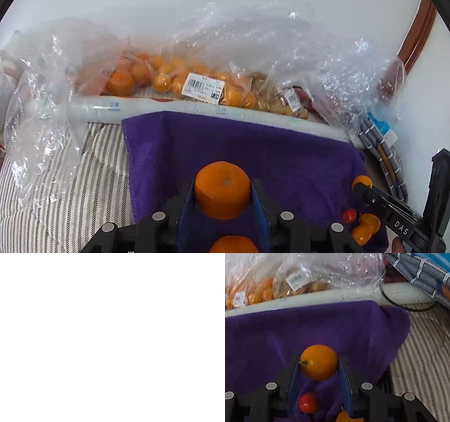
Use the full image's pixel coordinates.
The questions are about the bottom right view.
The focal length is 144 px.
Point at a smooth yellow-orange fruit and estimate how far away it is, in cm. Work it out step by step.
Position in the image: (318, 362)
Opposite edges: (299, 360), (337, 364)
Size in pixels = sqrt((337 - 299)^2 + (364 - 360)^2) = 38 px
Actual size ≈ 3.0 cm
Distance = focal length * actual size / size in pixels = 144 * 3.0 / 38 = 11.4 cm
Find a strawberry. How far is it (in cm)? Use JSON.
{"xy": [308, 403], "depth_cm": 11.9}
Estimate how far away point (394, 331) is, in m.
0.158
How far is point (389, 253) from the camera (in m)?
0.199
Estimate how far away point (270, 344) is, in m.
0.205
